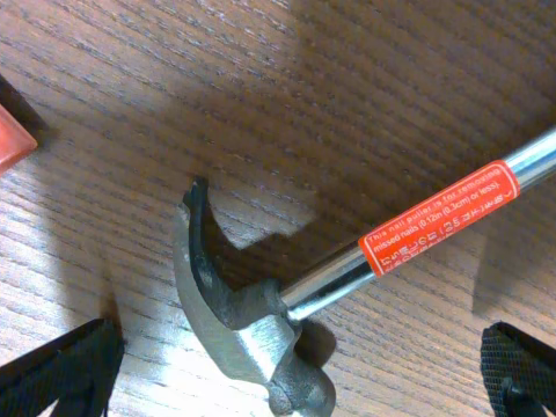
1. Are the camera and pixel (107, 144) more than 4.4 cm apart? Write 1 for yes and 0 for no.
1
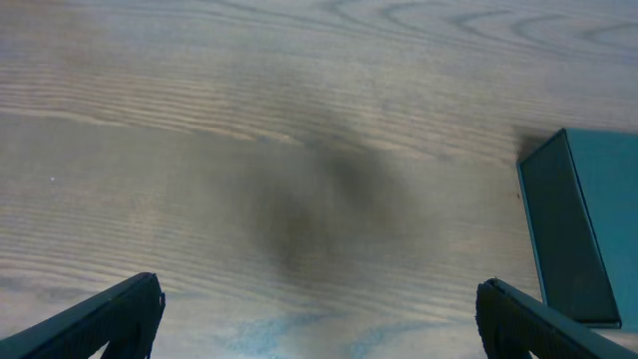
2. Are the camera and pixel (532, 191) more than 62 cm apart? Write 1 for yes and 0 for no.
0
